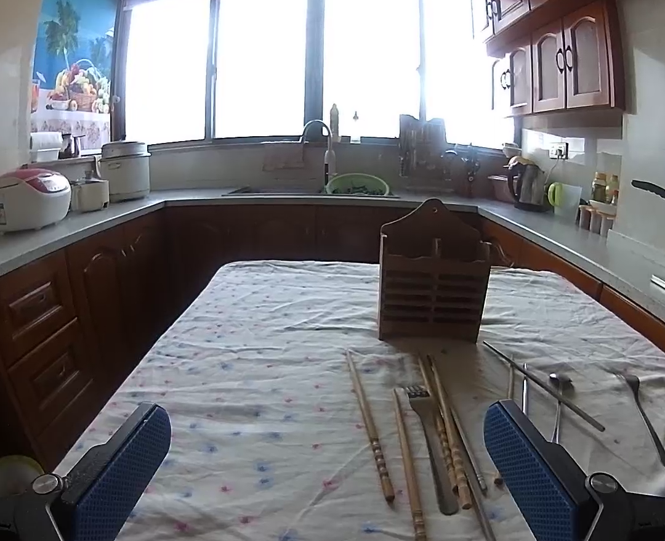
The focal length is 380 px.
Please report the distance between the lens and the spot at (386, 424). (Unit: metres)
0.34 m

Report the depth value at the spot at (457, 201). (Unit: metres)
1.67 m

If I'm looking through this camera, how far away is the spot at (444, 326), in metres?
0.50 m

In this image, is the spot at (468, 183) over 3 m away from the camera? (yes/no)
No

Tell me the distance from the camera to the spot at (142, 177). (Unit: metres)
1.70 m

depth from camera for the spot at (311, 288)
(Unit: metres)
0.68 m

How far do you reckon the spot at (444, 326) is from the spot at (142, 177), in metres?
1.72 m

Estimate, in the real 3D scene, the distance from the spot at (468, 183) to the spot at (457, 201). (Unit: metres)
0.33 m

